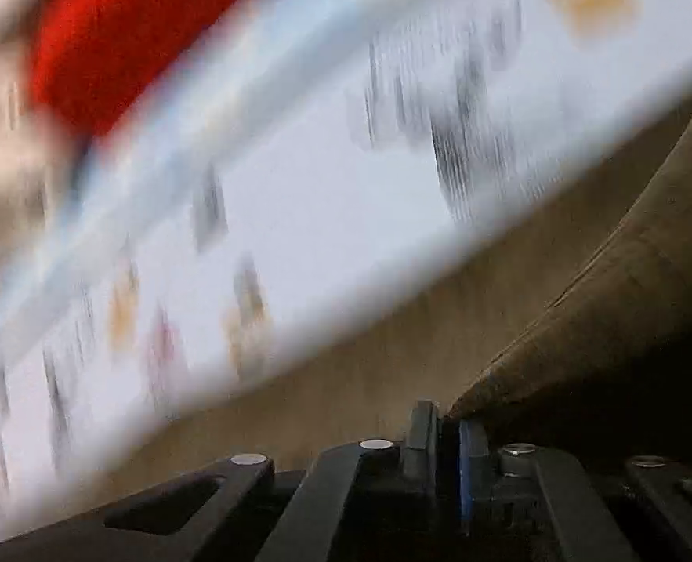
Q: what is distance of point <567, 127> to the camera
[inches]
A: It's roughly 14.4in from the lens.
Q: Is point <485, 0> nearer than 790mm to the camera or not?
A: Yes.
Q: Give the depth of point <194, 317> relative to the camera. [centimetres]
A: 56.3cm, roughly.
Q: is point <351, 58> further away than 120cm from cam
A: No.
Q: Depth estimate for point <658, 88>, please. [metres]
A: 0.327m, roughly.
